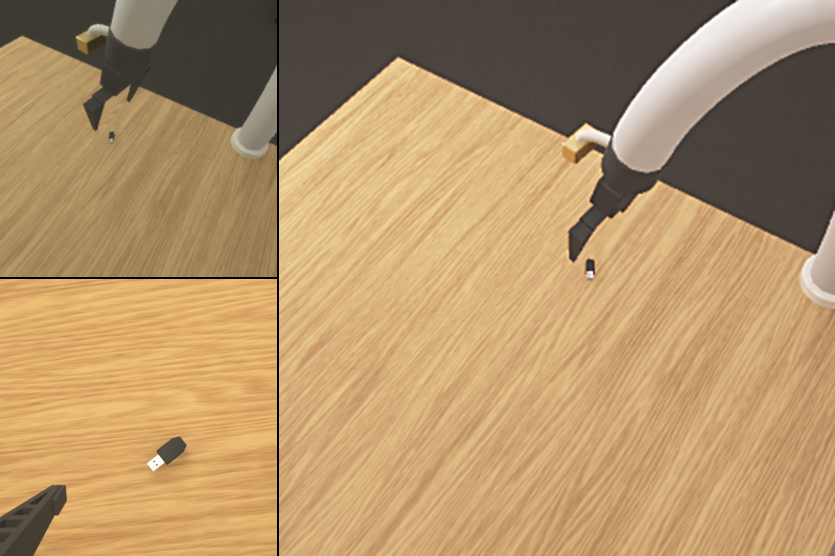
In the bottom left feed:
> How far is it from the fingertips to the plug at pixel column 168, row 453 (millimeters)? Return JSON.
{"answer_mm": 92}
